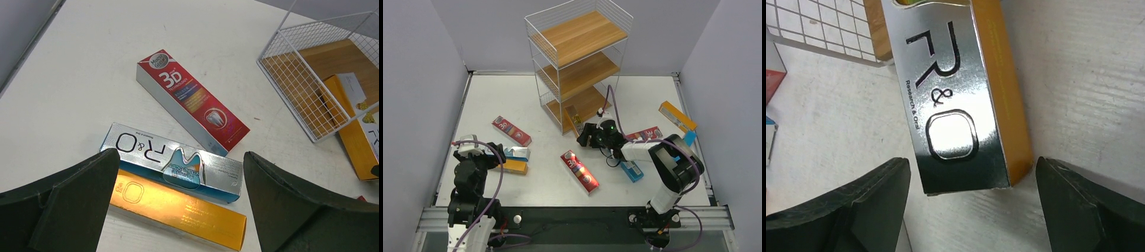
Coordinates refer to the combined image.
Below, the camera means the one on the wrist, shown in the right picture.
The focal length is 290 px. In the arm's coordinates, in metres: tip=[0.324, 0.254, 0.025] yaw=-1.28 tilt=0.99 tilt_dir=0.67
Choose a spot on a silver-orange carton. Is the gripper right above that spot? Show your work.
Silver-orange carton: at (955, 90)
Spot straight below the gripper: (968, 161)
Offset right in the image: about 0.008 m (as if seen from straight overhead; perspective puts the point's pixel left of the landing spot)
Offset up in the image: about 0.033 m
Image right, in the arm's axes = (cos(yaw), sin(yaw)) = (cos(-1.28), sin(-1.28)) = (0.287, -0.958)
Image up, in the arm's axes = (-sin(yaw), cos(yaw)) = (0.958, 0.287)
Move = offset right * image right + offset up * image up = 0.008 * (0.287, -0.958) + 0.033 * (0.958, 0.287) = (0.034, 0.002) m
New position = tip + move = (0.324, 0.254) + (0.034, 0.002) = (0.358, 0.256) m
Length of the move = sqrt(0.034^2 + 0.002^2) = 0.034 m
Lined up (within 0.02 m)? 0.034 >= 0.02, so no
